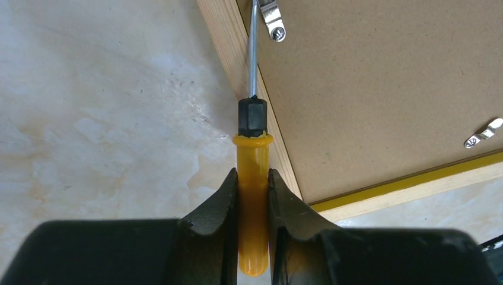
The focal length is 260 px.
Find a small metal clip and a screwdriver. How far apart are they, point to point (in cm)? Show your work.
Small metal clip: pixel (487, 133), depth ≈ 16.1 cm
Screwdriver: pixel (252, 141), depth ≈ 11.2 cm
Difference in the image plane ≈ 14.9 cm
Depth difference = 16.1 - 11.2 = 4.9 cm
Straight-line distance = sqrt(difference in the image plane^2 + depth difference^2) = sqrt(14.9^2 + 4.9^2) = 15.7 cm
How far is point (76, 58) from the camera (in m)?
0.130
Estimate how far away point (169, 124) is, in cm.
15.4
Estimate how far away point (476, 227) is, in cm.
22.9
